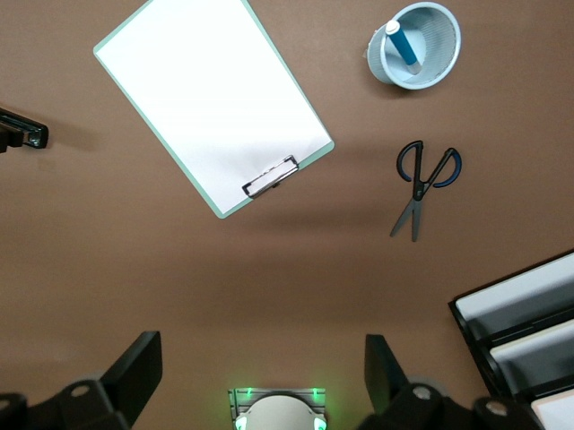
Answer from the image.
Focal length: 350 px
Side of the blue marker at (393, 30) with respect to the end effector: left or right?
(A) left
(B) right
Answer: B
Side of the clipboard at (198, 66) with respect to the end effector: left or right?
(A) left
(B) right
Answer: A
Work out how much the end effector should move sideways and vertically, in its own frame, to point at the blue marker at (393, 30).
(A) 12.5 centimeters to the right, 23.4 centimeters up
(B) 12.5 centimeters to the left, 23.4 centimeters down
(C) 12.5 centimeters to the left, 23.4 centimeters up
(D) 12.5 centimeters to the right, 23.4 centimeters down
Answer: A
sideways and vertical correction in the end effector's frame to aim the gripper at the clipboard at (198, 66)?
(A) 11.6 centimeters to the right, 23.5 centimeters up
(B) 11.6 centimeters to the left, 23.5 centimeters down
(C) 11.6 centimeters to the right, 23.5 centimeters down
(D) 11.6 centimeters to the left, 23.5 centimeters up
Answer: D
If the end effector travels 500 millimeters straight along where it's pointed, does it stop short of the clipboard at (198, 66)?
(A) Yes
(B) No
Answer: B
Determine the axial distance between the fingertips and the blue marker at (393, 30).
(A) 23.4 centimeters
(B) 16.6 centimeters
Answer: A
